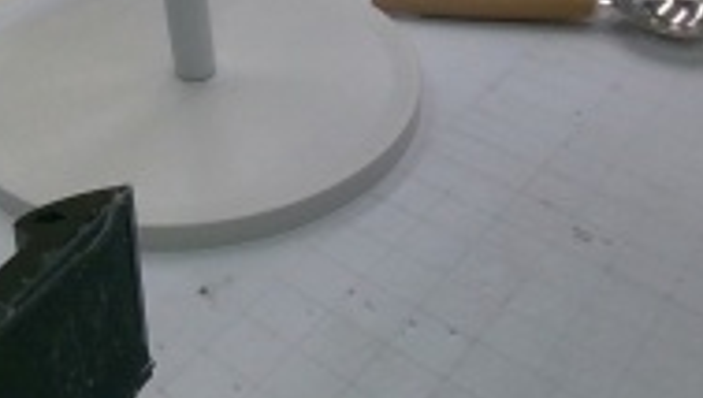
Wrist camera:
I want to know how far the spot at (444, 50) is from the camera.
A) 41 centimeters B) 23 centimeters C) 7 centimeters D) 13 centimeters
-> A)
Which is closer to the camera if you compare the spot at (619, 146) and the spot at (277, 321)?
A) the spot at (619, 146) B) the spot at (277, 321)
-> B)
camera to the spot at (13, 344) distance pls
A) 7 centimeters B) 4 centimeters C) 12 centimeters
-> A)
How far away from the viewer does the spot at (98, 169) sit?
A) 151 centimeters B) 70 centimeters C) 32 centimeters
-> C)
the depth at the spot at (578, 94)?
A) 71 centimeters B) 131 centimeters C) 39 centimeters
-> C)
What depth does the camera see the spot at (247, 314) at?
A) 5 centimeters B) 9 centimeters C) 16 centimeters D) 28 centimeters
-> D)
